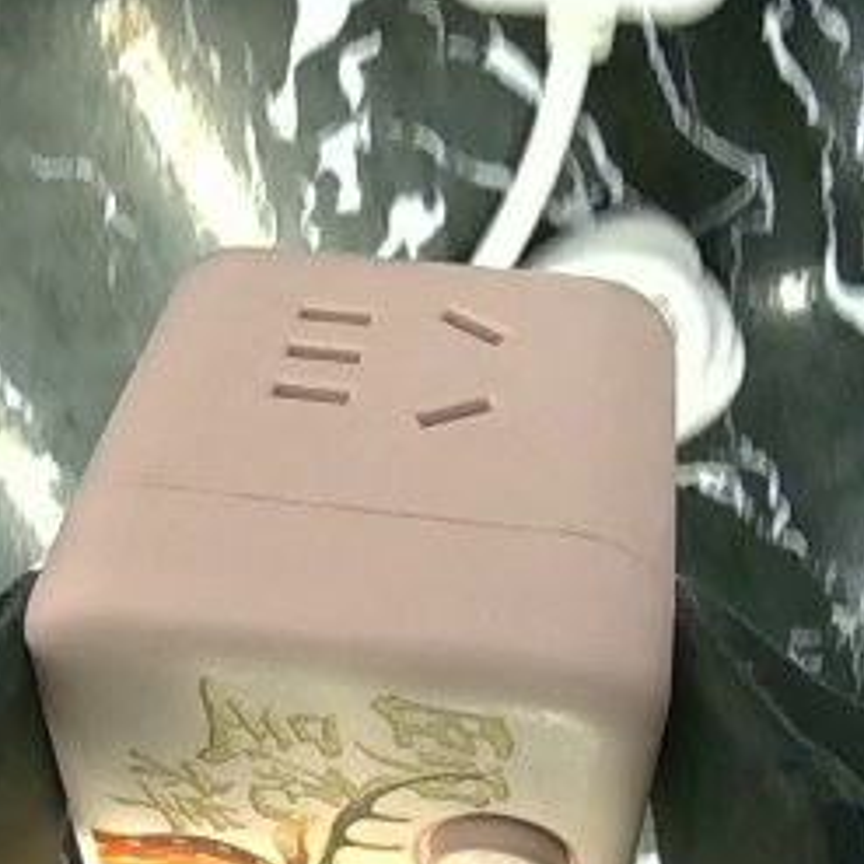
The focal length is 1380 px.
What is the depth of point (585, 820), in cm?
11.7
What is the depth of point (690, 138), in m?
0.264
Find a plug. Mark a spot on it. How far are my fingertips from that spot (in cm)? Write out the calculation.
Where the fingertips would meet: at (361, 599), depth ≈ 14.9 cm
Plug: at (351, 617), depth ≈ 11.1 cm
Forward = object depth − fingertip depth = 11.1 − 14.9 = -3.8 cm
Right of the fingertips ≈ 0.0 cm
Down from the fingertips ≈ -0.4 cm
Distance = √(forward² + right² + down²) = √((-3.8)² + 0.0² + (-0.4)²) = 3.8 cm
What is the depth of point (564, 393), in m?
0.132
